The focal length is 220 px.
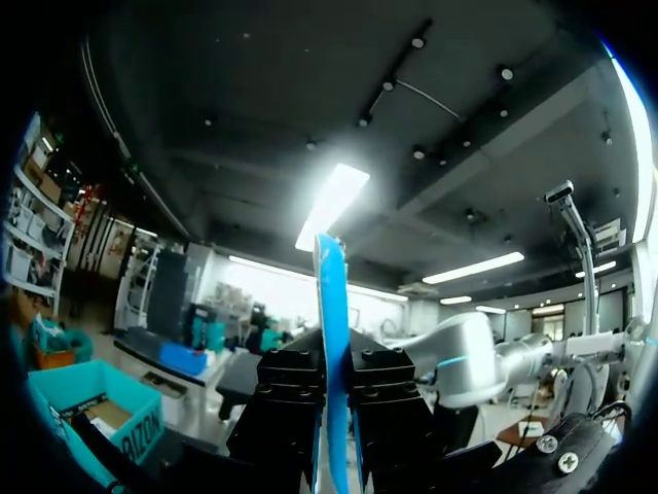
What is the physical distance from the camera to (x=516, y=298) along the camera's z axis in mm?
3970

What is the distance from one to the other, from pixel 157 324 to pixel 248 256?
315.8 centimetres

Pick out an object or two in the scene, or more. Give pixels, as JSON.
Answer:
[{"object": "insole", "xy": [332, 308]}]

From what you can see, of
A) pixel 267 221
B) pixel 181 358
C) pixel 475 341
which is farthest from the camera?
pixel 267 221

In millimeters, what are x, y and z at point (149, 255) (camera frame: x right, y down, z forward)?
(-3724, 44, 3161)

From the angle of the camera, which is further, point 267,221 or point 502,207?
point 267,221

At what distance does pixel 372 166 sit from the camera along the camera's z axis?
2253 mm

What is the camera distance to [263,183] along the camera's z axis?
9.251 feet

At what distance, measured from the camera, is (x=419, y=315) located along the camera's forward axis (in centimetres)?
494.5

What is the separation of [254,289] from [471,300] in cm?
541.7

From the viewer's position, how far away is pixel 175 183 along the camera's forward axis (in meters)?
2.814

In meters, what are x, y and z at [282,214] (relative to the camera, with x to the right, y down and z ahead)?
(-0.888, -0.644, 3.495)

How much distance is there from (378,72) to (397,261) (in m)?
3.604

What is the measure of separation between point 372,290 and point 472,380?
4832mm

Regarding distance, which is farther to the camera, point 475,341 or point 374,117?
point 374,117

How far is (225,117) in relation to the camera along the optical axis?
1.816m

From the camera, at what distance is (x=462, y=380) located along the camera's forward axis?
28.9 cm

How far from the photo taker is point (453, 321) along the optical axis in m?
0.348
